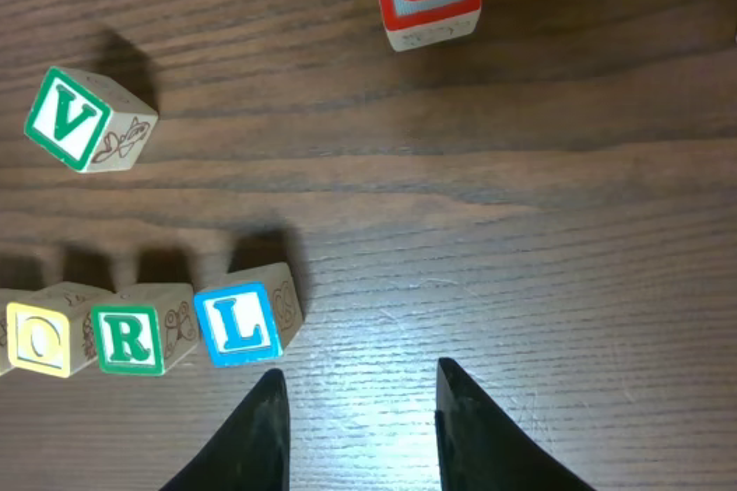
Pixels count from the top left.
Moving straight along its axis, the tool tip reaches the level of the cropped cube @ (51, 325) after 3.2 inches.
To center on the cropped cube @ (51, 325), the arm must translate left.
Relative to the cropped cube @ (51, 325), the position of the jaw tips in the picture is lower.
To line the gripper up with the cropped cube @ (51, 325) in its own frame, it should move 4.9 inches left and 1.6 inches down.
